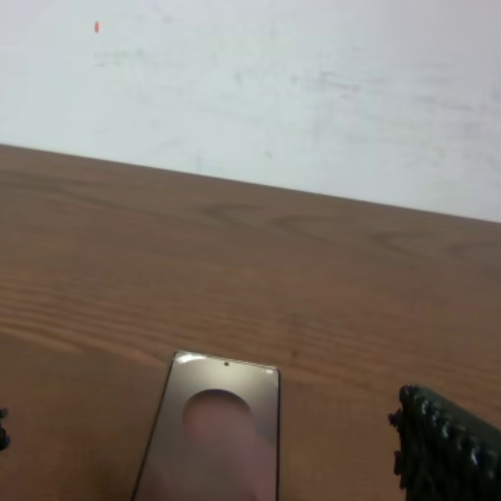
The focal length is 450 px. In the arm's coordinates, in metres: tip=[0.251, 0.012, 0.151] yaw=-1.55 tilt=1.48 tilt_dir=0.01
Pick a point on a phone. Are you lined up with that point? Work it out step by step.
Phone: pixel (210, 461)
Spot straight below the gripper: below the image
Error right in the image ~ 0.023 m
Error up in the image ~ 0.098 m
Image right, in the arm's axes = (cos(yaw), sin(yaw)) = (cos(-1.55), sin(-1.55)) = (0.021, -1.000)
Image up, in the arm's axes = (-sin(yaw), cos(yaw)) = (1.000, 0.021)
Move = error right * image right + error up * image up = 0.023 * (0.021, -1.000) + 0.098 * (1.000, 0.021) = (0.098, -0.021) m
Goal = tip + move = (0.251, 0.012) + (0.098, -0.021) = (0.349, -0.009) m
Length of the move = sqrt(0.098**2 + (-0.021)**2) = 0.100 m
Lined up (within 0.02 m)? 0.100 >= 0.02, so no
